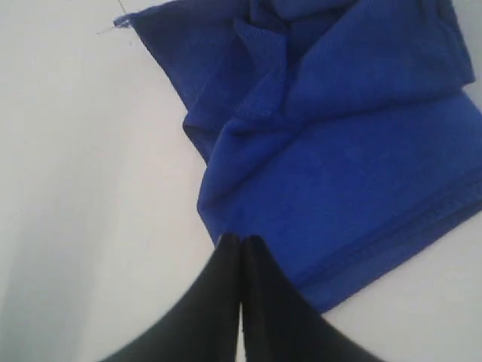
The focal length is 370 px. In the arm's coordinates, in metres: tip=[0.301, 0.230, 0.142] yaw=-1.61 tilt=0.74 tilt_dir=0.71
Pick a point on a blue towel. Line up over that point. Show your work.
Blue towel: at (332, 122)
Spot straight below the gripper: (339, 247)
Gap right in the picture ≈ -0.003 m
Gap up in the picture ≈ 0.076 m
Picture right, in the arm's axes = (cos(yaw), sin(yaw)) = (cos(-1.61), sin(-1.61)) = (-0.039, -0.999)
Picture up, in the arm's axes = (-sin(yaw), cos(yaw)) = (0.999, -0.039)
Move = gap right * picture right + gap up * picture up = -0.003 * (-0.039, -0.999) + 0.076 * (0.999, -0.039) = (0.076, 0.000) m
Goal = tip + move = (0.301, 0.230) + (0.076, 0.000) = (0.377, 0.230) m
Length of the move = sqrt(0.076^2 + 0.000^2) = 0.076 m
Lined up before moving (within 0.02 m)? 0.076 >= 0.02, so no
